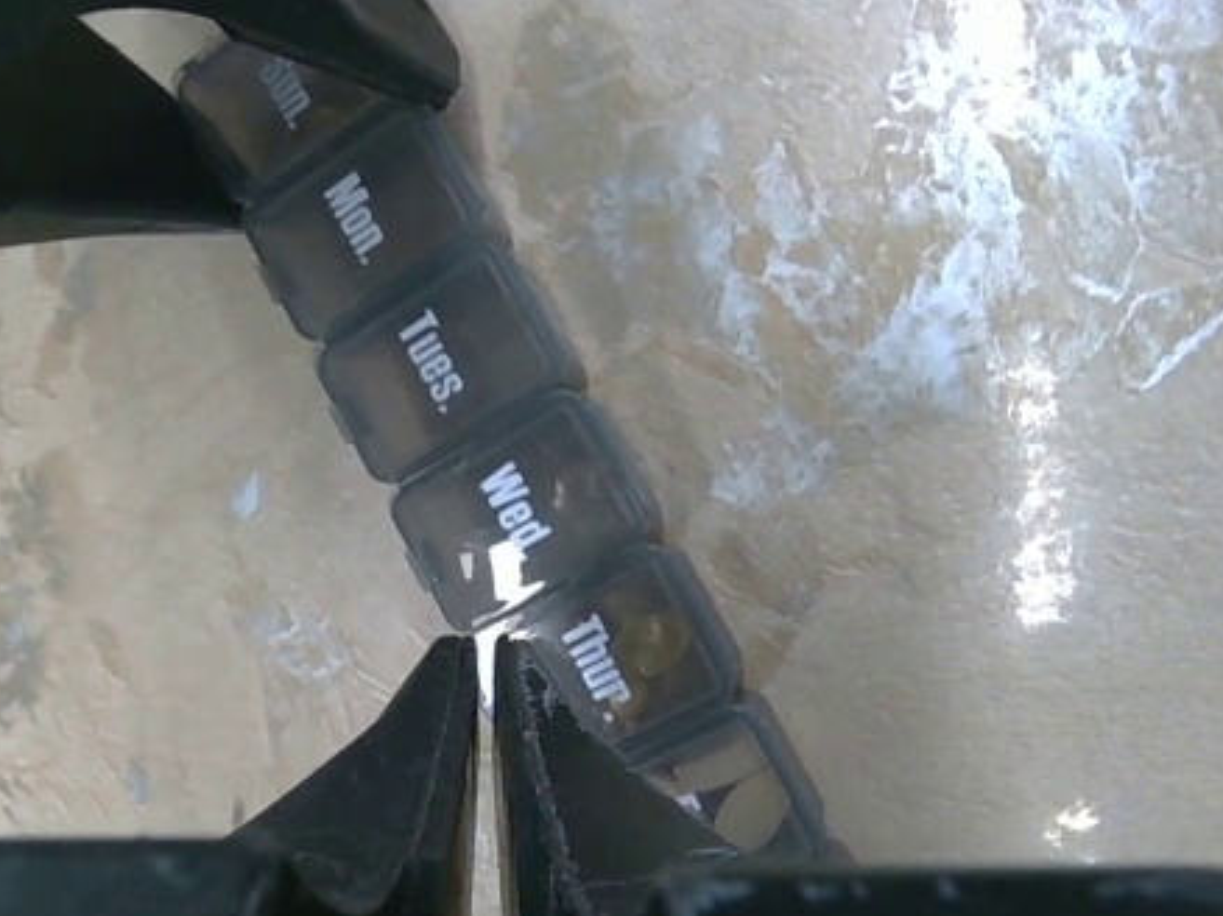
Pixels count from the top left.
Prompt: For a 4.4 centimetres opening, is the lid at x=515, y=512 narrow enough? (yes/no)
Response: yes

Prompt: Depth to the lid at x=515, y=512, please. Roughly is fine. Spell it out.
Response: eighteen centimetres

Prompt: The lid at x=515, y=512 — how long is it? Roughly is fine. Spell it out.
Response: four centimetres

